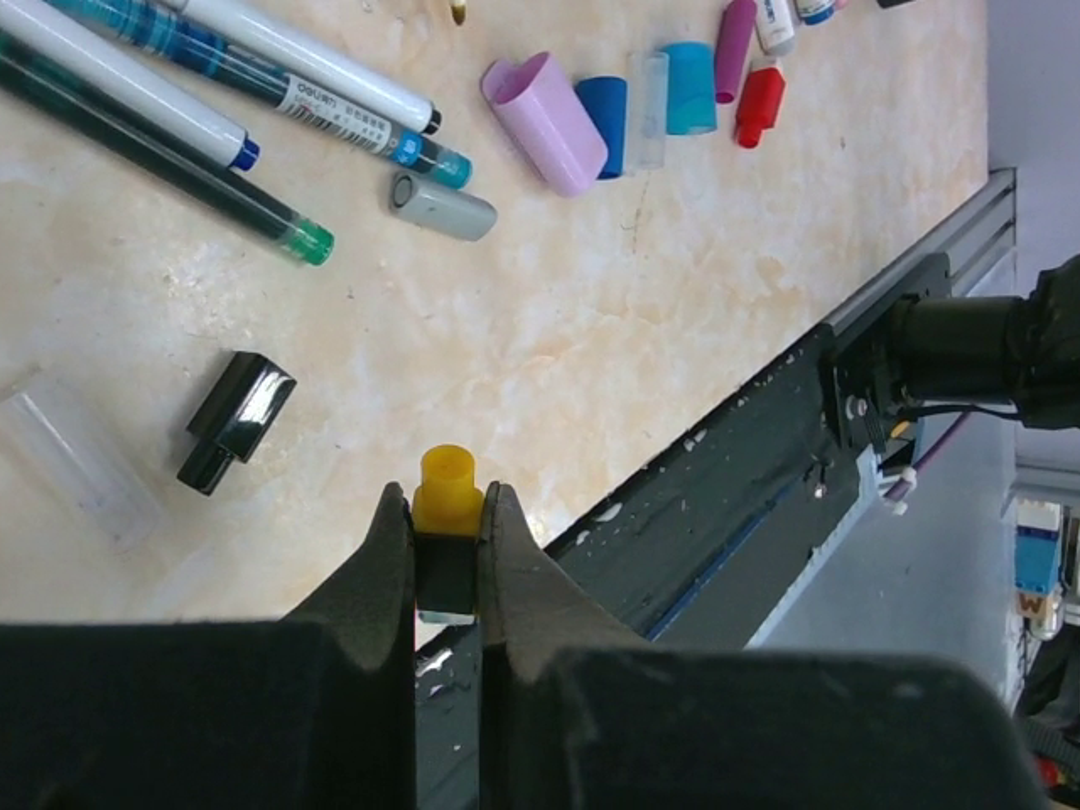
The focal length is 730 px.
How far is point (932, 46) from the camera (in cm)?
47.3
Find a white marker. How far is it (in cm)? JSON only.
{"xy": [93, 49], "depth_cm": 14.0}
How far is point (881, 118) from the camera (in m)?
0.429
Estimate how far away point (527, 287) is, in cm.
24.0
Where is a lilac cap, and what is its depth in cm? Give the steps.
Pixel: (525, 88)
Opposite edges: (510, 61), (584, 188)
Size in the image = sqrt((584 - 510)^2 + (188 - 61)^2) = 147 px
Physical size: about 4.4 cm
Depth = focal length * physical size / size in the image = 730 * 4.4 / 147 = 21.9 cm
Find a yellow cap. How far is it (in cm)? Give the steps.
Pixel: (446, 510)
Opposite edges: (446, 534), (451, 445)
Size in the image = sqrt((451 - 446)^2 + (534 - 445)^2) = 89 px
Physical size: about 1.6 cm
Depth = focal length * physical size / size in the image = 730 * 1.6 / 89 = 13.1 cm
